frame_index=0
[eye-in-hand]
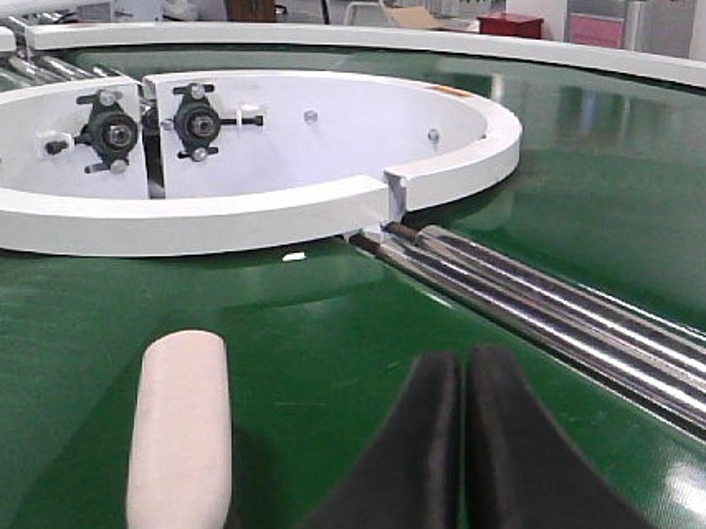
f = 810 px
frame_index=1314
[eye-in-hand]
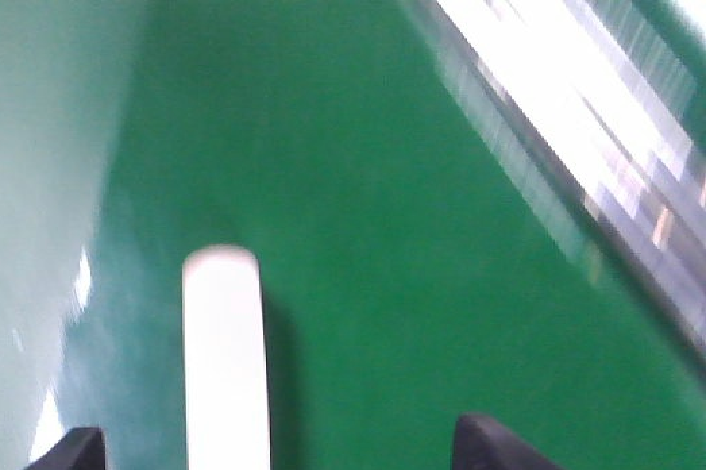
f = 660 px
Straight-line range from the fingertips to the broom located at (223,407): 19.8 centimetres.
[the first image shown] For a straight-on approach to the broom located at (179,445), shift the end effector 10.8 centimetres to the left and 13.5 centimetres down.
